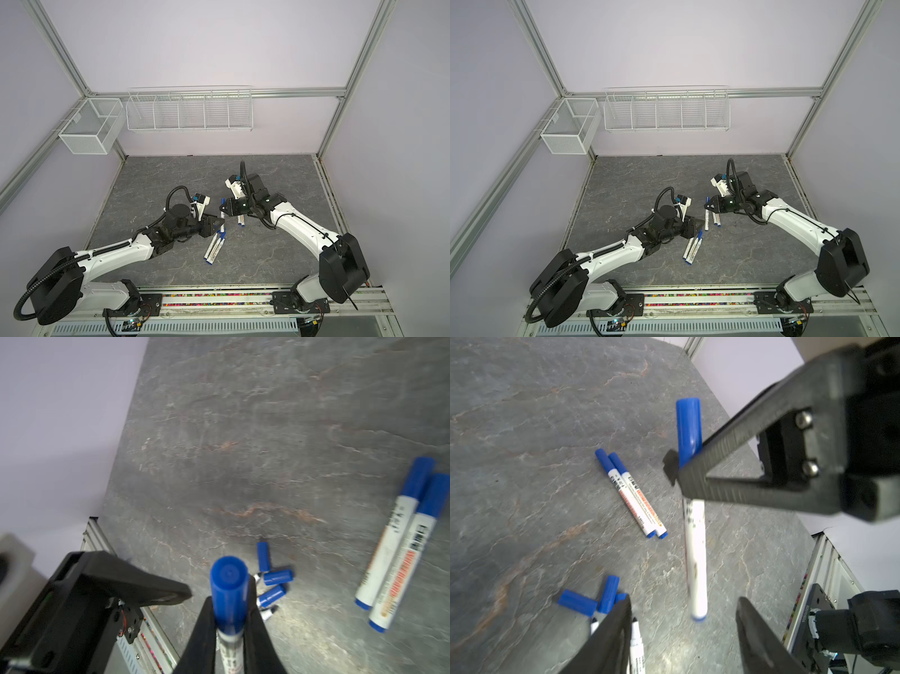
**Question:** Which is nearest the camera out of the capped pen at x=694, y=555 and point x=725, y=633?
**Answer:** capped pen at x=694, y=555

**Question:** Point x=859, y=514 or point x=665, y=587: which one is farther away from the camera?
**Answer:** point x=665, y=587

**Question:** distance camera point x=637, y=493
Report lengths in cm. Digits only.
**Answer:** 26.7

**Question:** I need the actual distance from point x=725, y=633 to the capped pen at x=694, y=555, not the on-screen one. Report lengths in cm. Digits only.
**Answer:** 20.9

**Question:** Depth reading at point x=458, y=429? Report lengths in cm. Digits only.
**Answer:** 20.3

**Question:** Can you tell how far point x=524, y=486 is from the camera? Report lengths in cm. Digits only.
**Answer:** 21.2

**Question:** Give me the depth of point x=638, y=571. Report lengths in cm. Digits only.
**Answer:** 23.6

